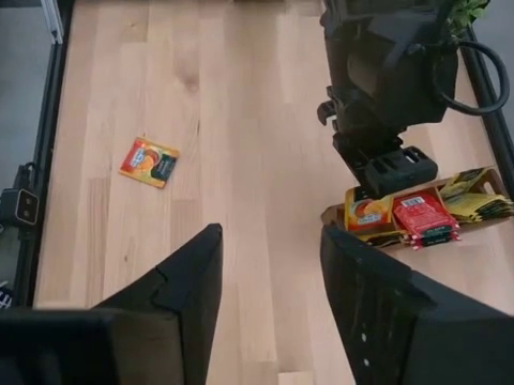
### How deep is the orange sachet near column 366, row 210 relative to the fingertips, in the gripper's pointing direction? In meters, please.
The fingertips would draw even with the orange sachet near column 366, row 210 after a forward move of 0.328 metres.

### The orange sachet near column 366, row 210 sits on which side of the fingers, left or right?
For alignment with the orange sachet near column 366, row 210, the direction of travel is right.

